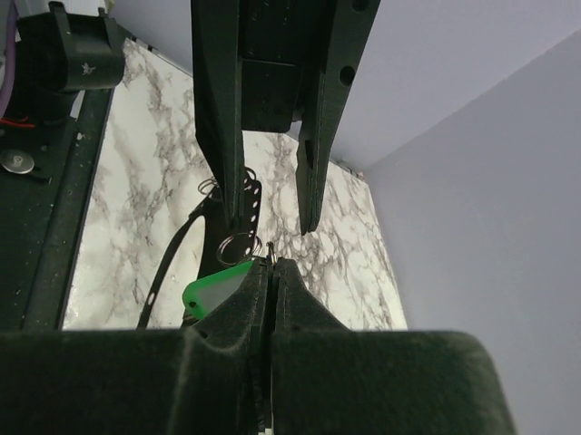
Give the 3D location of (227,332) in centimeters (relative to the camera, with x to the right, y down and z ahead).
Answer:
(-1.4, 2.3, 7.3)

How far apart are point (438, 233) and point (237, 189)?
30.74 inches

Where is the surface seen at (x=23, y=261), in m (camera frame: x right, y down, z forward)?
(-0.267, 0.041, 0.348)

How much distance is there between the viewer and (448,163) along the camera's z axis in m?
0.89

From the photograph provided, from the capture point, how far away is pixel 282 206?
69.6cm

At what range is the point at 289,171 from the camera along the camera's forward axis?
76.8cm

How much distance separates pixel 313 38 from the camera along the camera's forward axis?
184mm

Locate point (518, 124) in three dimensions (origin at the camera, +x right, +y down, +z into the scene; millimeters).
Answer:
(504, -214, 787)

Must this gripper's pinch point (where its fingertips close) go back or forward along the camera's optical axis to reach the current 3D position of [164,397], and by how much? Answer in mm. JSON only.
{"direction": "back", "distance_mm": 119}

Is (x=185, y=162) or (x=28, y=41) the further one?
(x=185, y=162)

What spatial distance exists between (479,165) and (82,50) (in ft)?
2.65

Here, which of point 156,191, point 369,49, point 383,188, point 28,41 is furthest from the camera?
point 383,188

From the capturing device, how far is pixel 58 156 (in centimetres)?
41.8

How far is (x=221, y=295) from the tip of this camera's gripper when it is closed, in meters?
0.03

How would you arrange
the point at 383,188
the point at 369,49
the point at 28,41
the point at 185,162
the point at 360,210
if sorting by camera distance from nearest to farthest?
1. the point at 28,41
2. the point at 185,162
3. the point at 369,49
4. the point at 360,210
5. the point at 383,188

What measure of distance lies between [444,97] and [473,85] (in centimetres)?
6.8

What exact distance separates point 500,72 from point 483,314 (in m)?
0.56

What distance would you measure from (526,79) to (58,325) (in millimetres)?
987

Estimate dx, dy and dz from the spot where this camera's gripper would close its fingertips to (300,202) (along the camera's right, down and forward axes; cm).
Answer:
(1.0, -2.9, 4.9)

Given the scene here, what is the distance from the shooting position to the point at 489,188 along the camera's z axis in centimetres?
79.7

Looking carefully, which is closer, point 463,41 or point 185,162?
point 185,162

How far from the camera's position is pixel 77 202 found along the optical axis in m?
0.41

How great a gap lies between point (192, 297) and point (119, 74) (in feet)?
1.09

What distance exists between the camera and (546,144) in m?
0.73

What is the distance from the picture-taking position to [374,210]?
3.262 ft

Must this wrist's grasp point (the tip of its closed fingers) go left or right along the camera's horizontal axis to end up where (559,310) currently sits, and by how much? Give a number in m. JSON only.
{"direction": "right", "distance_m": 0.491}

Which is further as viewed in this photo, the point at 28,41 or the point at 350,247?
the point at 350,247
